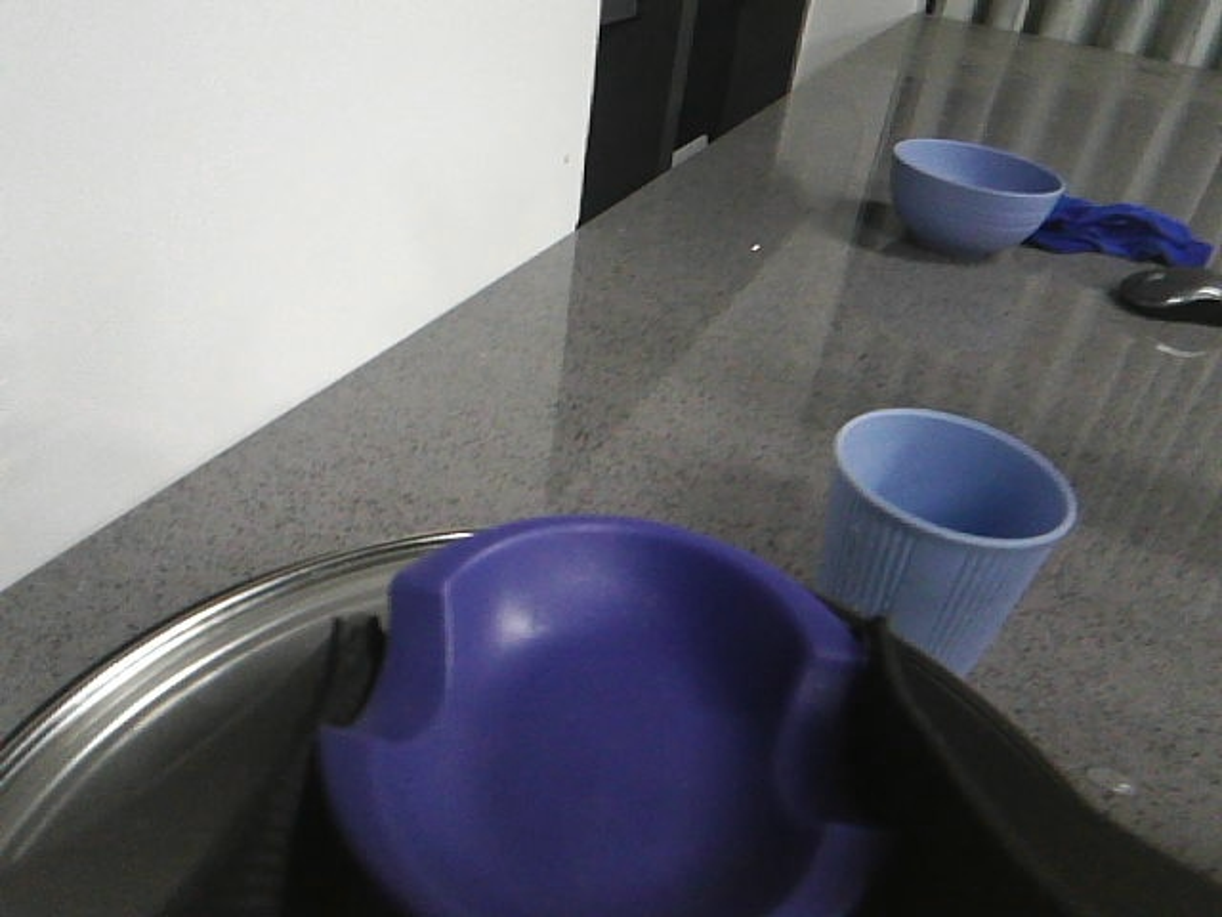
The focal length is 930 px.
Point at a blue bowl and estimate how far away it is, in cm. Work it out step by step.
Pixel: (969, 199)
Edge pixels: (892, 185), (1046, 215)
Size in pixels = √((1046 - 892)² + (215 - 185)²) = 157 px
True size ≈ 12.4 cm
Depth = focal length · true size / size in pixels = 930 · 12.4 / 157 = 73.5 cm
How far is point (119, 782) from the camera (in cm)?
16.8
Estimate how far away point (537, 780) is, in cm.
9.3
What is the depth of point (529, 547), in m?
0.109
